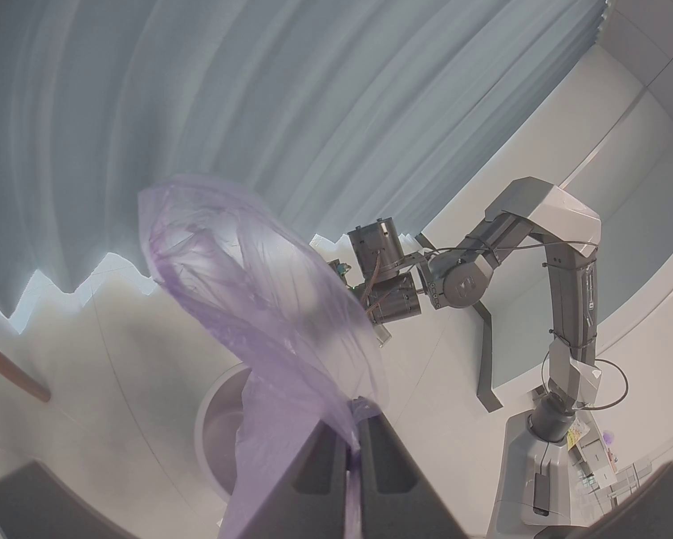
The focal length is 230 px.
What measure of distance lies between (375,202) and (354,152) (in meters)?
0.395

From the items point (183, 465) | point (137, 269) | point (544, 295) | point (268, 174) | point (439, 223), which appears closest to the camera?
point (183, 465)

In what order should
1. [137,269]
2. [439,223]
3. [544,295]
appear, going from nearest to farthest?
[137,269] < [544,295] < [439,223]

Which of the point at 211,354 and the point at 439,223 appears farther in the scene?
the point at 439,223

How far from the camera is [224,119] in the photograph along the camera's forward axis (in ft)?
1.406

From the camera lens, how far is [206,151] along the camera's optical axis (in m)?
0.464

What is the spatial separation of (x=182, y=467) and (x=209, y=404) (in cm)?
25.6

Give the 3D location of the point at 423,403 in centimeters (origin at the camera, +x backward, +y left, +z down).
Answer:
(-78.1, -34.2, 52.4)

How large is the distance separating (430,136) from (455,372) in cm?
115.5

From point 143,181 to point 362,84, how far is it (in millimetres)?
548

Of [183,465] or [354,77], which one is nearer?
[183,465]

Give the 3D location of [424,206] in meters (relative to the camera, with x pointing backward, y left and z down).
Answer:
(-1.584, -0.634, -0.464)

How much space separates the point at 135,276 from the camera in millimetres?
502

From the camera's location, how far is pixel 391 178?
1.008 meters

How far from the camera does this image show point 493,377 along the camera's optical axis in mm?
1048

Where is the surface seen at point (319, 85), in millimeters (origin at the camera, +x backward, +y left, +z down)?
(-490, 47, -460)

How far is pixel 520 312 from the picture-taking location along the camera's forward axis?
1.453m

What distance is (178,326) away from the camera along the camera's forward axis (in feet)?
1.635

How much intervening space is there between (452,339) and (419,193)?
0.917 meters

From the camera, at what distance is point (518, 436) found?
0.996 feet

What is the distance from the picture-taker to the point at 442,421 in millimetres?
760

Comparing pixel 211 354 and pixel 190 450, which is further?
pixel 211 354

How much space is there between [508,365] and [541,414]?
98.6cm
